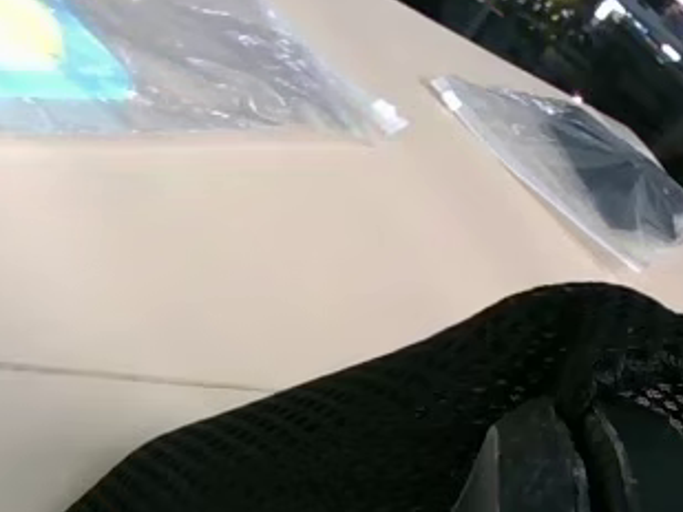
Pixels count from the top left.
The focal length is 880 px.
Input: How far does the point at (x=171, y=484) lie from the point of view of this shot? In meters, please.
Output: Close to 0.147 m.
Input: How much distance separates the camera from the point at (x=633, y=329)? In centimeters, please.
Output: Somewhere near 9.4 cm.
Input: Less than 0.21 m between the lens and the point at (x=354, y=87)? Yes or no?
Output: No.
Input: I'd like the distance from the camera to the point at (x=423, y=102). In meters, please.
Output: The point at (x=423, y=102) sits about 0.519 m away.
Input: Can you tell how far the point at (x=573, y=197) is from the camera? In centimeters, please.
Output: Around 53.9 cm.
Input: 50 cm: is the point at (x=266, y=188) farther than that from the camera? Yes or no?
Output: No.
